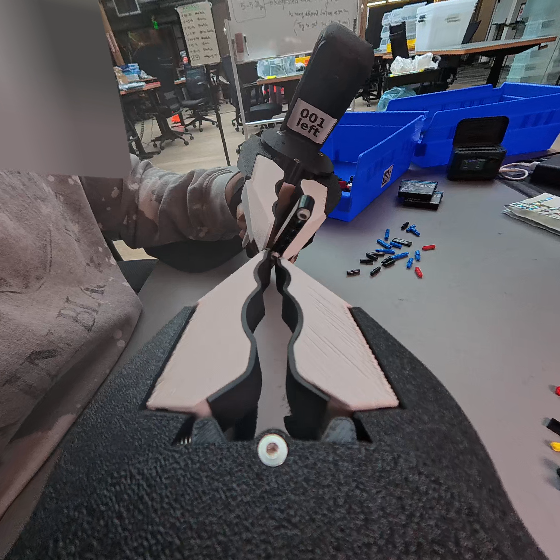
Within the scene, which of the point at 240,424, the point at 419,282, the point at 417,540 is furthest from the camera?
the point at 419,282

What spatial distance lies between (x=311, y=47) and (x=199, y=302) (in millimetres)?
2564

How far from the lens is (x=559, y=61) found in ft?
12.51

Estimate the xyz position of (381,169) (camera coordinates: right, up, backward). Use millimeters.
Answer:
(166, 181, -429)

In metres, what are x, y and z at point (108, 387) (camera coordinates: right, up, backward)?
(-0.045, -0.028, -0.067)

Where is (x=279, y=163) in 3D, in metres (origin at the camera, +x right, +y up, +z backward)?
(-0.001, 0.100, -0.223)

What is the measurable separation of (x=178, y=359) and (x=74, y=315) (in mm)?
207

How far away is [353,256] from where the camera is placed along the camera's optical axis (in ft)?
1.14

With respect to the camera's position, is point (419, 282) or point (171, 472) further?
point (419, 282)

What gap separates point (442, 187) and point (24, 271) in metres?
0.58

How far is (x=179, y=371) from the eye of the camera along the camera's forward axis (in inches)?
2.80

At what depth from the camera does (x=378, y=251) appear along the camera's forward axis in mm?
345

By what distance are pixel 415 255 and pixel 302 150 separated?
0.20 meters

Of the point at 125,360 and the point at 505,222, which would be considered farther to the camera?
the point at 505,222

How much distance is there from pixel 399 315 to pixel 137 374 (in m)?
0.25

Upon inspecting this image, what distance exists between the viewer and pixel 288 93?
105.63 inches

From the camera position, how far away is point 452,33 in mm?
3272

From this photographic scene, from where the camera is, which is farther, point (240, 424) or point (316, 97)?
point (316, 97)

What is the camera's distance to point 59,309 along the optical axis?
0.21 metres

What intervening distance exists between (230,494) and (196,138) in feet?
17.63

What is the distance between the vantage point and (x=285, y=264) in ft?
0.41

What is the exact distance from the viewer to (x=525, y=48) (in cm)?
233.1

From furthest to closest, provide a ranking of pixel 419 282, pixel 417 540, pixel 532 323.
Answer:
pixel 419 282, pixel 532 323, pixel 417 540
